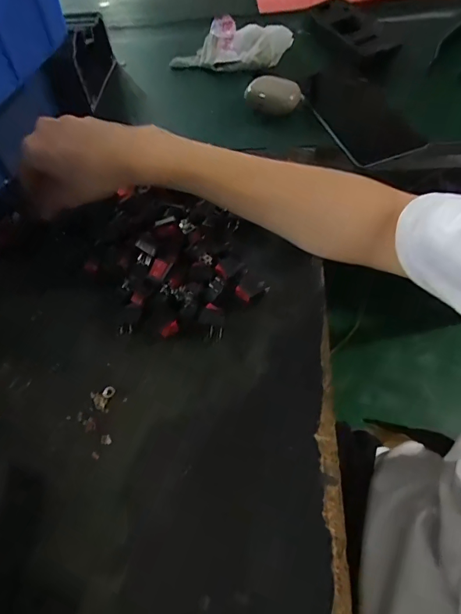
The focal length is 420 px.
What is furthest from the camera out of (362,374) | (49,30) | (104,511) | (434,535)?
(362,374)

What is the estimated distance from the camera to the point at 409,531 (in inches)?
12.95

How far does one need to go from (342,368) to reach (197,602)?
835mm

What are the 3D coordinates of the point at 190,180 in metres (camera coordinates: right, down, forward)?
(-0.030, -0.095, 0.315)

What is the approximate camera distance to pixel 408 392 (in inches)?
40.05

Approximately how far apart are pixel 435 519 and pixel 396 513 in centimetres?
2.9

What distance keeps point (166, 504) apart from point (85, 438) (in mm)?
73

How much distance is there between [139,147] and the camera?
0.304 m

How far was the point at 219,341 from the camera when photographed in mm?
311

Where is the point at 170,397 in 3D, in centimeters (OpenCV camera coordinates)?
(-4.2, 6.4, 29.4)

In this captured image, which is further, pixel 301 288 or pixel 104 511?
pixel 301 288

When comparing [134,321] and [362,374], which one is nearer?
[134,321]

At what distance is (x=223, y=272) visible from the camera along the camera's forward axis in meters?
0.338

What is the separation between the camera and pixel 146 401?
29.6 centimetres

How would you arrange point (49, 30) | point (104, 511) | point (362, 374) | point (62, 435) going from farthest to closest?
1. point (362, 374)
2. point (49, 30)
3. point (62, 435)
4. point (104, 511)

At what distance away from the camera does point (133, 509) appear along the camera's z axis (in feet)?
0.860

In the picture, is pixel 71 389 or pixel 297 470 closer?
pixel 297 470

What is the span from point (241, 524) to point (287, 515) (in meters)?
0.029

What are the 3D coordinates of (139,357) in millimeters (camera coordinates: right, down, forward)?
(-68, 38, 313)

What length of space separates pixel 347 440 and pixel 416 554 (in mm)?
115

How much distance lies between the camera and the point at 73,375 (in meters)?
0.316

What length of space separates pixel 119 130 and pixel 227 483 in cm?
25.8

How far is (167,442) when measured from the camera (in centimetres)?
28.0
